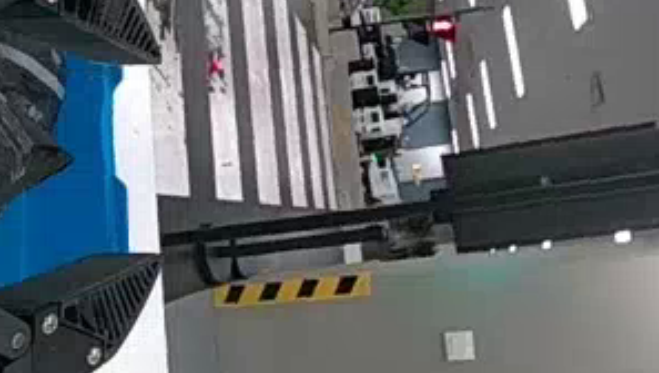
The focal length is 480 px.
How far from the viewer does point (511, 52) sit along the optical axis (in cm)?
614.5

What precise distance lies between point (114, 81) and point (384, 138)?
941.0cm

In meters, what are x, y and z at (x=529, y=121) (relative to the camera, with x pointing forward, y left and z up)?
(6.044, -2.510, 0.830)

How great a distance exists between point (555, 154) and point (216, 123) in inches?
71.15

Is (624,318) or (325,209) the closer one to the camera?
(624,318)

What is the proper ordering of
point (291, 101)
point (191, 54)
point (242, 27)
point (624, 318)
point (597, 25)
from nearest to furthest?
point (624, 318)
point (191, 54)
point (242, 27)
point (597, 25)
point (291, 101)

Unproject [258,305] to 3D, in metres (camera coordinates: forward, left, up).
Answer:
(2.436, 0.355, -0.588)

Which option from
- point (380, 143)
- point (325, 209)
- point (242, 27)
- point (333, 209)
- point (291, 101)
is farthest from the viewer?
point (380, 143)

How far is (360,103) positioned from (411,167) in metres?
1.663

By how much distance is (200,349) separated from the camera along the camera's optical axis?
2.261 m

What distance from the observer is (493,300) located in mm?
2213

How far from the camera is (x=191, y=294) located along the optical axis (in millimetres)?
2249

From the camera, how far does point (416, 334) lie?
7.457 ft

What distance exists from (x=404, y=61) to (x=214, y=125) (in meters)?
6.896

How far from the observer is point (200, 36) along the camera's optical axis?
2.626 metres

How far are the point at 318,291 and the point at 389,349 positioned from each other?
423 millimetres

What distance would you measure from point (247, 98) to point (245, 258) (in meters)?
1.101

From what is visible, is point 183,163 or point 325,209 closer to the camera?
point 183,163

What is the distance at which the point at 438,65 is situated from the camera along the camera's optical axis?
8881 mm

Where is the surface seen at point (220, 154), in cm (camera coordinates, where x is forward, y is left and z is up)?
(274.8, 62.3, 18.7)

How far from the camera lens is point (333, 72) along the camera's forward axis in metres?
7.218

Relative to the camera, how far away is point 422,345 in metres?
2.262

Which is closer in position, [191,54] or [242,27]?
[191,54]
